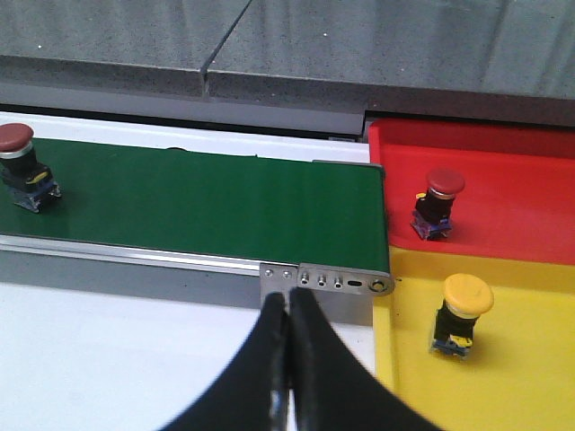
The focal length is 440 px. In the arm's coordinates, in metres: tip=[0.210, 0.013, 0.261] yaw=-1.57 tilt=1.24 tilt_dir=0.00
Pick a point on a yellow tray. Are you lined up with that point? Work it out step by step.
Yellow tray: at (530, 360)
Spot straight below the gripper: below the image
Gap right in the image ~ 0.201 m
Gap up in the image ~ 0.140 m
Image right, in the arm's axes = (cos(yaw), sin(yaw)) = (cos(-1.57), sin(-1.57)) = (0.001, -1.000)
Image up, in the arm's axes = (-sin(yaw), cos(yaw)) = (1.000, 0.001)
Move = gap right * image right + gap up * image up = 0.201 * (0.001, -1.000) + 0.140 * (1.000, 0.001) = (0.140, -0.201) m
New position = tip + move = (0.210, 0.013) + (0.140, -0.201) = (0.350, -0.188) m
Distance to move = sqrt(0.140**2 + (-0.201)**2) = 0.245 m
Lined up (within 0.02 m)? 0.245 >= 0.02, so no
